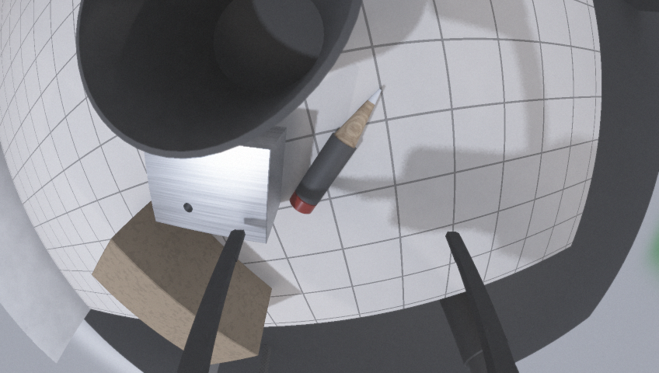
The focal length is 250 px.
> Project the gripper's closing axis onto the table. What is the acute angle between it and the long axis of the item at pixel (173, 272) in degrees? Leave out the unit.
53
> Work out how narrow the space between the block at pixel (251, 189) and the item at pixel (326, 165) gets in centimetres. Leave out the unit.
0.8
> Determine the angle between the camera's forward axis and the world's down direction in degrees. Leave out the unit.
25
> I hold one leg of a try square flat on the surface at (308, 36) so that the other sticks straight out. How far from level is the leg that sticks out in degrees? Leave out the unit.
90
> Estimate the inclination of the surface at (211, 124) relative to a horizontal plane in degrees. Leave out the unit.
85
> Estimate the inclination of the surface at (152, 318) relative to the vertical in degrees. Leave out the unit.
90
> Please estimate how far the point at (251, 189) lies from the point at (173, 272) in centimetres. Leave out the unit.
9.1
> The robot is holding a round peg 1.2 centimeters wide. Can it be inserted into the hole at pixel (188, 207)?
No.
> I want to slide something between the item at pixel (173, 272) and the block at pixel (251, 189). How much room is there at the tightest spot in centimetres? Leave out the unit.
1.7
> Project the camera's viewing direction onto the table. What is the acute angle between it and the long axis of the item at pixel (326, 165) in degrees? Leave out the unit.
34
